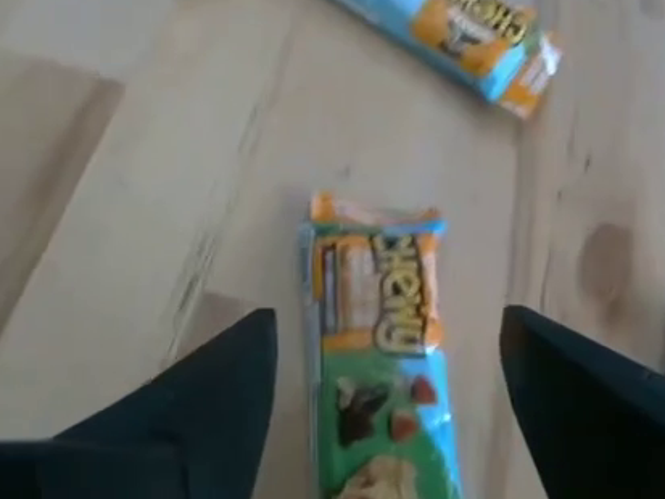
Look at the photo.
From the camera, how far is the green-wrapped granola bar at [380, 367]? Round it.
12 centimetres
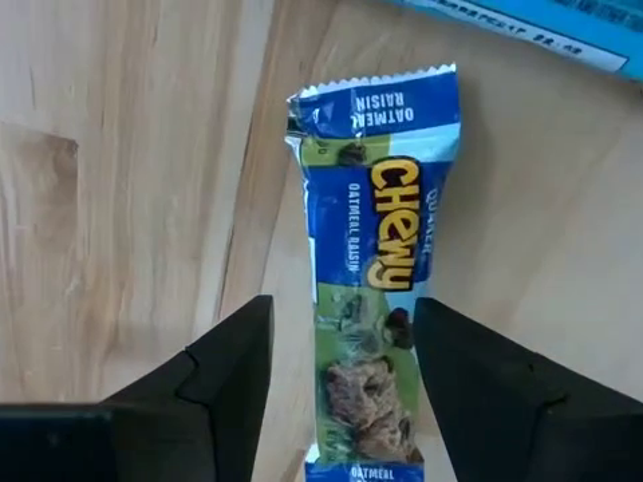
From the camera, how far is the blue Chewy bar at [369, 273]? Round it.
11 centimetres
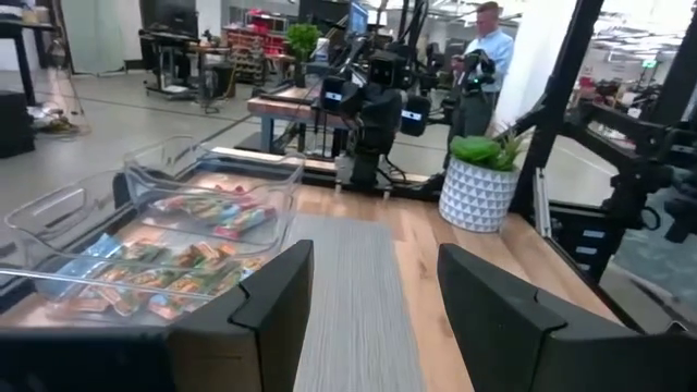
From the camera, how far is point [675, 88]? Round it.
181 centimetres
